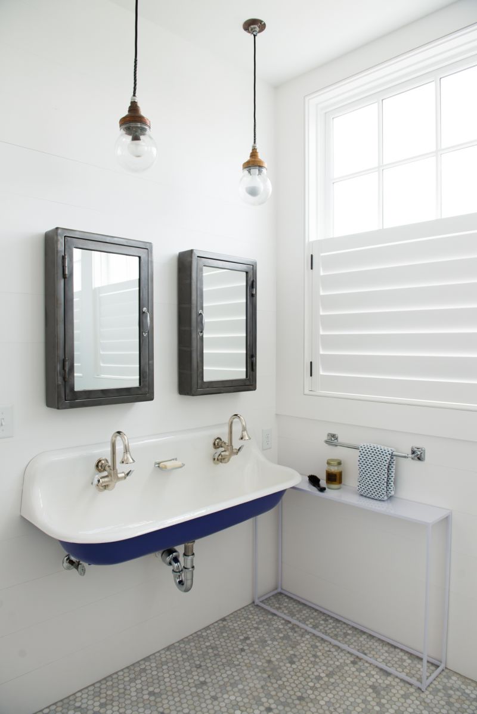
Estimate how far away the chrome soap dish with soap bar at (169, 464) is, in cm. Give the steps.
Opposite edges: (155, 467), (182, 462)
Physical size ≈ 11.7 cm
Apparent size = √((182 - 155)² + (467 - 462)²) = 27 px
Focal length ≈ 490 px
Depth = focal length × physical size / apparent size = 490 × 11.7 / 27 = 212.3 cm
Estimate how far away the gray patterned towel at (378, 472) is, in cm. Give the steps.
Opposite edges: (377, 445), (375, 500)
Physical size ≈ 24.6 cm
Apparent size = √((377 - 375)² + (500 - 445)²) = 55 px
Depth = focal length × physical size / apparent size = 490 × 24.6 / 55 = 219.2 cm
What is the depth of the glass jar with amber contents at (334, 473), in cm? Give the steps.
Opposite edges: (334, 458), (333, 489)
Physical size ≈ 14.8 cm
Apparent size = √((334 - 333)² + (489 - 458)²) = 31 px
Depth = focal length × physical size / apparent size = 490 × 14.8 / 31 = 233.9 cm
